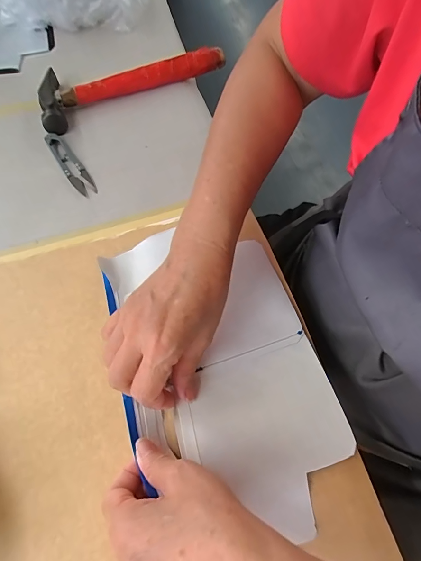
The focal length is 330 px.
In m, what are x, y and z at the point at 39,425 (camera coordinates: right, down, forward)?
(-0.147, 0.125, 0.285)

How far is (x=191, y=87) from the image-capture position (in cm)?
46.4

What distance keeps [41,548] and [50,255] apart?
0.256m

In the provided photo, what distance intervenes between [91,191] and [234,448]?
30.8cm

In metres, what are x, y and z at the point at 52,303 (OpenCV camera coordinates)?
(-0.157, 0.023, 0.333)

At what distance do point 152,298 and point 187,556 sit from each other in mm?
158

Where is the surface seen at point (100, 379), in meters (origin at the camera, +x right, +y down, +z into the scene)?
(-0.099, 0.089, 0.299)

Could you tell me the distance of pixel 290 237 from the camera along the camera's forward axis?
1.200 feet

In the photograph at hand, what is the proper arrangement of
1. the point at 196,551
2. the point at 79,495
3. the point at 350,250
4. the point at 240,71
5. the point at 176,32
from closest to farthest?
the point at 196,551 → the point at 350,250 → the point at 79,495 → the point at 240,71 → the point at 176,32

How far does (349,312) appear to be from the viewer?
0.292 metres

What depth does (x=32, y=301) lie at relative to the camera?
1.097 ft

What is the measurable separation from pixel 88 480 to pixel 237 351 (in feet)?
0.530

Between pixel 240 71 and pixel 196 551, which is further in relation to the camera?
pixel 240 71

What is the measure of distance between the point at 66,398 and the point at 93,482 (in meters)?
0.073

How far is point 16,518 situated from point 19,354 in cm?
13.2

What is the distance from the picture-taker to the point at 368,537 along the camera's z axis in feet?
0.792

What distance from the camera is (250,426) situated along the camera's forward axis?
0.273 m

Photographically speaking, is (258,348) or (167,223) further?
(167,223)

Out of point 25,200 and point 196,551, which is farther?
point 25,200

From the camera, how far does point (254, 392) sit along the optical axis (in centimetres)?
28.8

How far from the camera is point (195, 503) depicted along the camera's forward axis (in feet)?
0.617

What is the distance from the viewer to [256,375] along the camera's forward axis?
0.965 feet

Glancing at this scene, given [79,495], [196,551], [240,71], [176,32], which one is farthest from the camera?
[176,32]
